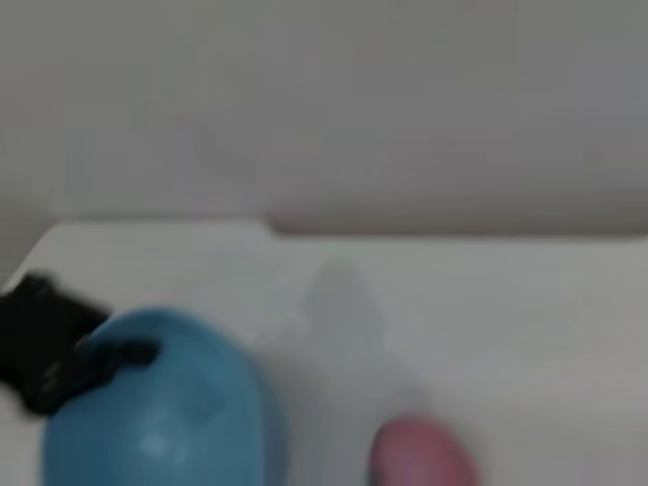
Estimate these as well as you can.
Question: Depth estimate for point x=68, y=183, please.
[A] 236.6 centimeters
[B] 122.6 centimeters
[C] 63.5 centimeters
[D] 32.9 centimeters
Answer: C

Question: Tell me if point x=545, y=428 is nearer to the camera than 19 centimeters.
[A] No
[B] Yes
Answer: A

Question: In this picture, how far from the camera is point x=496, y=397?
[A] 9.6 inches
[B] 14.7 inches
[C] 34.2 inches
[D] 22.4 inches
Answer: B

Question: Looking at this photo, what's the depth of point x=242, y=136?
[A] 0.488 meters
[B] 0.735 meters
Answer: A

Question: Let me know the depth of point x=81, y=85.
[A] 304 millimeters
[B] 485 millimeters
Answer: B

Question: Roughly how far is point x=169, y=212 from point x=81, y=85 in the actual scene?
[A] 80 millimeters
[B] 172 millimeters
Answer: B

